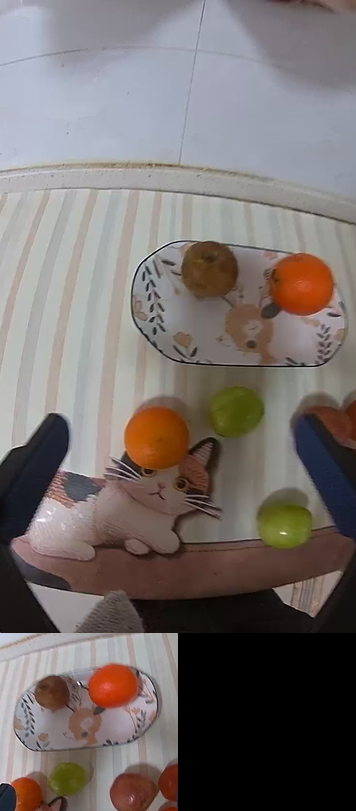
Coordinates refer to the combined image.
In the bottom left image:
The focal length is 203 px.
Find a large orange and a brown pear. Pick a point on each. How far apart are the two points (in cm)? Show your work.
Large orange: pixel (113, 685), depth ≈ 30.6 cm
Brown pear: pixel (51, 695), depth ≈ 34.3 cm
Offset in the image plane ≈ 10.3 cm
Depth offset = 34.3 − 30.6 = 3.7 cm
Distance = √(offset in the image plane² + depth offset²) = √(10.3² + 3.7²) = 10.9 cm
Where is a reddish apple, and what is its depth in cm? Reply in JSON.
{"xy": [132, 793], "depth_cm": 26.4}
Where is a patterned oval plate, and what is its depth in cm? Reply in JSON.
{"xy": [48, 735], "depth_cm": 37.5}
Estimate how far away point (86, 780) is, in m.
0.337
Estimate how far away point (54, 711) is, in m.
0.393
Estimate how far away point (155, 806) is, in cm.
29.6
